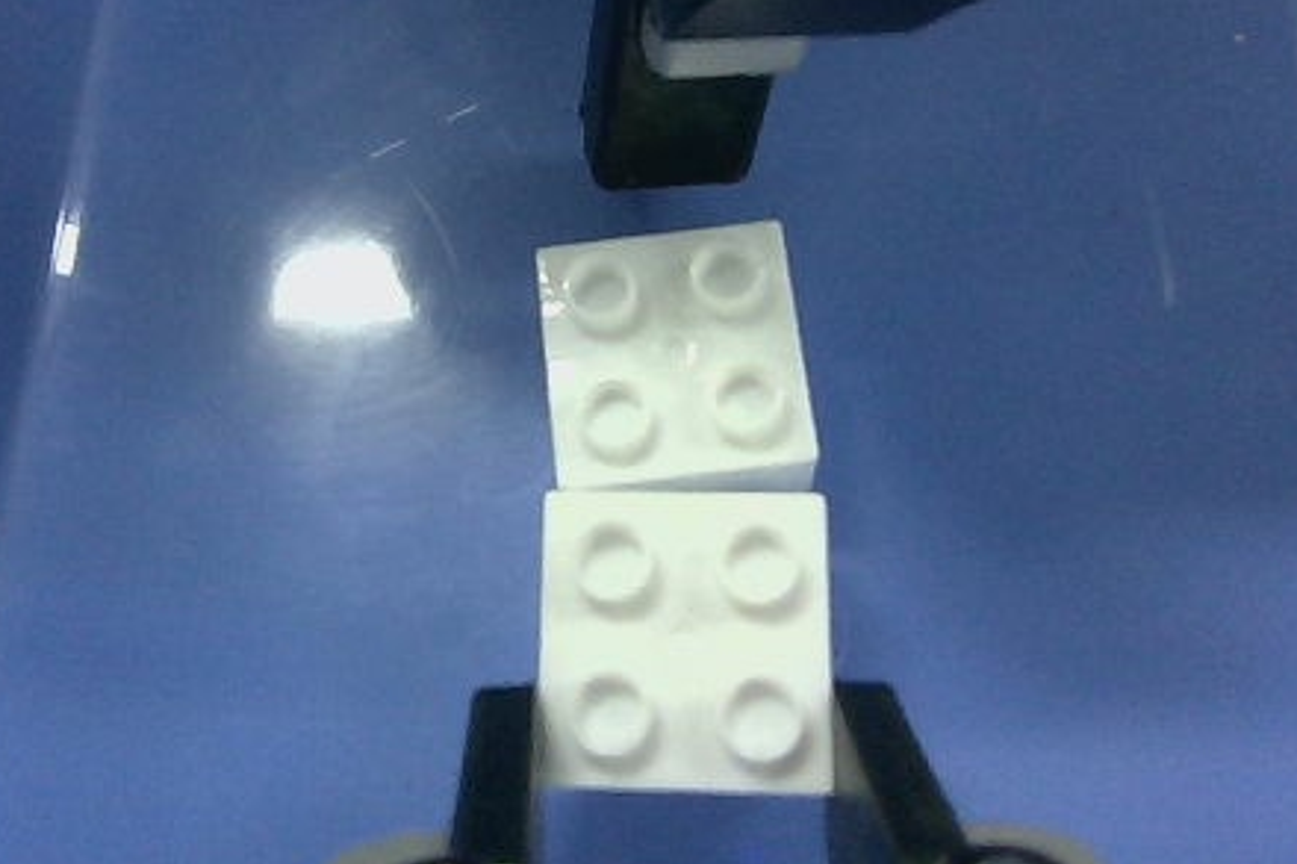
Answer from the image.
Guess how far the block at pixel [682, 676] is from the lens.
About 0.149 m.
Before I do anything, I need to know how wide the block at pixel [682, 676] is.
About 0.031 m.
